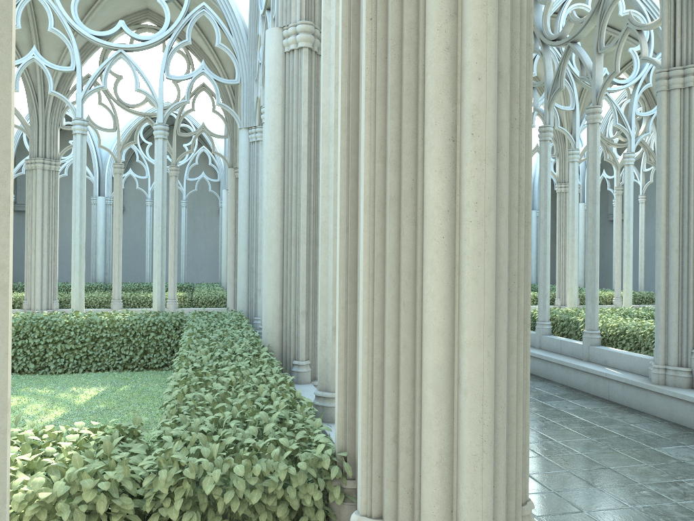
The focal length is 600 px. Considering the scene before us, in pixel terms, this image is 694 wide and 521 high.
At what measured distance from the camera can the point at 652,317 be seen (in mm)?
11231

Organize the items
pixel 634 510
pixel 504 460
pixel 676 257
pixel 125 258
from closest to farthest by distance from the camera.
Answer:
1. pixel 504 460
2. pixel 634 510
3. pixel 676 257
4. pixel 125 258

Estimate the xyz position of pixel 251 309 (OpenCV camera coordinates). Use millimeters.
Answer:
(-1654, 836, 10367)

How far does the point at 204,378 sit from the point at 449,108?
126 inches

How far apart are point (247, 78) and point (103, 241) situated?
1387 centimetres

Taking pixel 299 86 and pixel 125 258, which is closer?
pixel 299 86

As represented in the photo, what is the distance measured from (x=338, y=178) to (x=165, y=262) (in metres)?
8.13

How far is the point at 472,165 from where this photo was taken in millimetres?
2063

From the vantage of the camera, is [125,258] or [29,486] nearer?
[29,486]

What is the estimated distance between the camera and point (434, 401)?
213 cm

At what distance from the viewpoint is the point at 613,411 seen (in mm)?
7225

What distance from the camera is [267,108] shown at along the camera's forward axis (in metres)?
5.98

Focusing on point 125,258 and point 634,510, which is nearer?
point 634,510

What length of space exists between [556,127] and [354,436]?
10663 millimetres

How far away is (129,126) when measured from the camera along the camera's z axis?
2236cm

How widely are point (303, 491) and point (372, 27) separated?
1.92 metres

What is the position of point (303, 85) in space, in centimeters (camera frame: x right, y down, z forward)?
(-42, -168, 579)

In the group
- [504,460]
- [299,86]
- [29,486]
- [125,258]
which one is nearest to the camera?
[504,460]

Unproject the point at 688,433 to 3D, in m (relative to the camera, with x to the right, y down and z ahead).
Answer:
(3.58, 1.81, 6.29)

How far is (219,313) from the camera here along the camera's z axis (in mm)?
9761

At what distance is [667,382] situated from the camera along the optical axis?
7.02 metres

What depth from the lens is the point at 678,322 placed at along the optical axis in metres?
6.99

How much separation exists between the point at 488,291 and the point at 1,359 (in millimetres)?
1640
